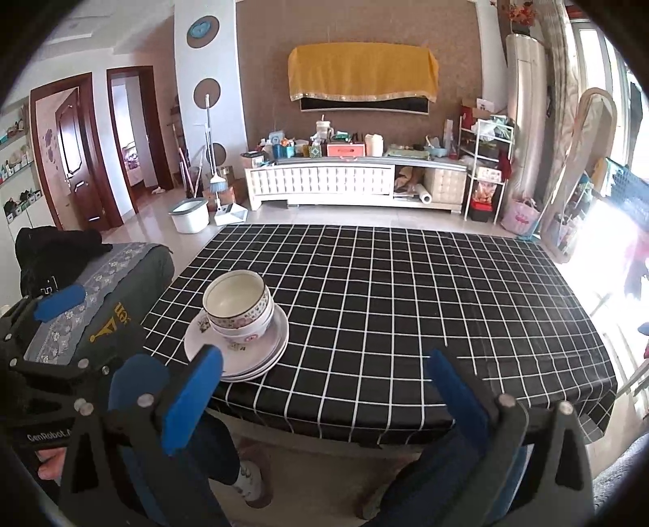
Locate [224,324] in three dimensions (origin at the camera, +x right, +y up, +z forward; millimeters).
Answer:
(-147, -71, 333)

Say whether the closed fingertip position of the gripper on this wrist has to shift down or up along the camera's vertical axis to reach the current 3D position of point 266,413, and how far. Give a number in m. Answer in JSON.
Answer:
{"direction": "down", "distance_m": 0.177}

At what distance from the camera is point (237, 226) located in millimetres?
818

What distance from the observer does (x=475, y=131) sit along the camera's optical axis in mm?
1346

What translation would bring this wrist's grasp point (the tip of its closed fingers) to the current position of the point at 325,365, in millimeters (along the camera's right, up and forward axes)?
(-1, -113, 263)

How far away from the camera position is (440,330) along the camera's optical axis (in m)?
0.43

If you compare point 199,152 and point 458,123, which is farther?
point 199,152

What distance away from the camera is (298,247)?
2.244ft

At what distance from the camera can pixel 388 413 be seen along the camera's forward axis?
316 millimetres

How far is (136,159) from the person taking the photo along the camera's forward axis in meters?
3.11

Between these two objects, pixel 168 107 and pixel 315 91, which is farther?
pixel 168 107

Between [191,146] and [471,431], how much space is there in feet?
8.99

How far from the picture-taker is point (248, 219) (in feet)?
6.21

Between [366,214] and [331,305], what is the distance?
1.48 meters

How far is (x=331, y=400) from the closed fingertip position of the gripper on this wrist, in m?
0.26

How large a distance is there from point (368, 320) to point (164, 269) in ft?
2.57

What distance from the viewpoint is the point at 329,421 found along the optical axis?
12.45 inches

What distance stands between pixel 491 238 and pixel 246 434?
101.4cm

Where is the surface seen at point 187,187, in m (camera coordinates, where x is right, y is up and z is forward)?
(-1.394, 0.884, 2.106)

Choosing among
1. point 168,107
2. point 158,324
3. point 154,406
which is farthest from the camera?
point 168,107

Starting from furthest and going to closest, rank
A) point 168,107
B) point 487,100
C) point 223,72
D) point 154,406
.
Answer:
point 168,107 > point 223,72 > point 487,100 > point 154,406

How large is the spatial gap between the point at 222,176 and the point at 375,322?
194.1cm

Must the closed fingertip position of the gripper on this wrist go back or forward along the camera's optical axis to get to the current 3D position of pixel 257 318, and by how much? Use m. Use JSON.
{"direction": "forward", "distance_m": 0.224}

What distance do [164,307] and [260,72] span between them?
2.10 meters

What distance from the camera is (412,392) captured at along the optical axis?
33.9 centimetres

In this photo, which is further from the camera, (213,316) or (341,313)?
(341,313)

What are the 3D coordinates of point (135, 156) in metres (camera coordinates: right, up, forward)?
(-3.394, 2.116, 3.064)
